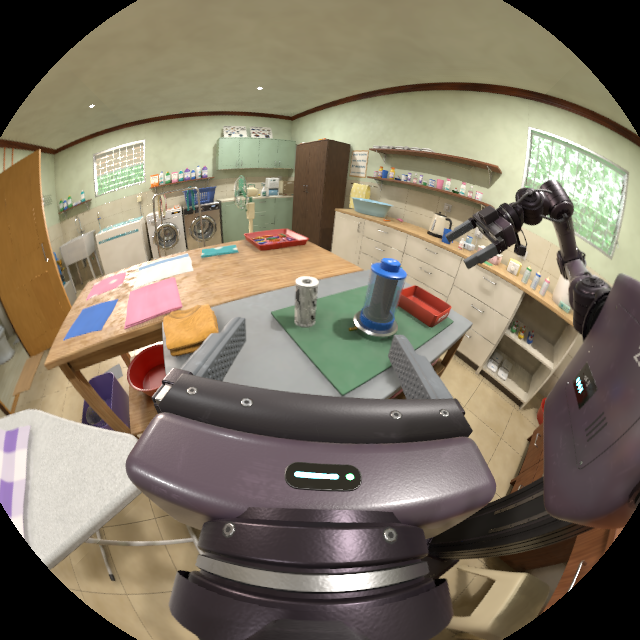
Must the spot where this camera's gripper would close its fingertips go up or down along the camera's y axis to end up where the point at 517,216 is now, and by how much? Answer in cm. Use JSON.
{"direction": "up", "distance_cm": 21.9}

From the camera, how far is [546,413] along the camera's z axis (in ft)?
0.66

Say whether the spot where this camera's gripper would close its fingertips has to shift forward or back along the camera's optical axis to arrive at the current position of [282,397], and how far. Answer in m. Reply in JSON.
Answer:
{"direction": "back", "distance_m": 0.092}

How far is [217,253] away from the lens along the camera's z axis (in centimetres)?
103.1

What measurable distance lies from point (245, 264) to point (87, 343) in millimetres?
743

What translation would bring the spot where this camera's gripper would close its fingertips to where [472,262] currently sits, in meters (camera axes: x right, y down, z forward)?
(0.293, -0.124, 0.183)

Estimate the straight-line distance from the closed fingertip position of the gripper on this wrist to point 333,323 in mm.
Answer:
464

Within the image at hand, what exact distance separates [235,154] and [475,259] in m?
4.12

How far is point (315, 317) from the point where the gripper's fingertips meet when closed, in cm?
47.9

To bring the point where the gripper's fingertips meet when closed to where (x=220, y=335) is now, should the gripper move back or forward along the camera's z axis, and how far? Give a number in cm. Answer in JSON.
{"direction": "back", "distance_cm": 3.7}

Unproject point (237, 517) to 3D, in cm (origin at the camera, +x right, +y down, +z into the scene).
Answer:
(-1.8, 4.4, 3.3)

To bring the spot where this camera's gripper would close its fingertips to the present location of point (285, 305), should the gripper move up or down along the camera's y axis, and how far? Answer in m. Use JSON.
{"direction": "up", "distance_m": 0.059}

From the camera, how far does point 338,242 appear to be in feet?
8.46

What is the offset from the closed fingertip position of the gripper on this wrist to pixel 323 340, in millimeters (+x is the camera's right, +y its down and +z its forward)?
(9, 39, 399)

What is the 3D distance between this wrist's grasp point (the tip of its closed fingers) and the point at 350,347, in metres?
0.40

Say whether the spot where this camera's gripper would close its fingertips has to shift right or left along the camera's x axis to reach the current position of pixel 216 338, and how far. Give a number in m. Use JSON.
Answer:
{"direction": "left", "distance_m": 0.062}

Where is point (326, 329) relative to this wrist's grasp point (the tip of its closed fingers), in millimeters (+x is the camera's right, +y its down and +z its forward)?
(18, 12, 437)

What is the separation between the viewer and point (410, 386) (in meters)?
0.12

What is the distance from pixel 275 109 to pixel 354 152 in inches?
74.79

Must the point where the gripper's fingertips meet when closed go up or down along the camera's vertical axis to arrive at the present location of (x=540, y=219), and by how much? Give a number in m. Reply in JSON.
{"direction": "up", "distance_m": 0.226}
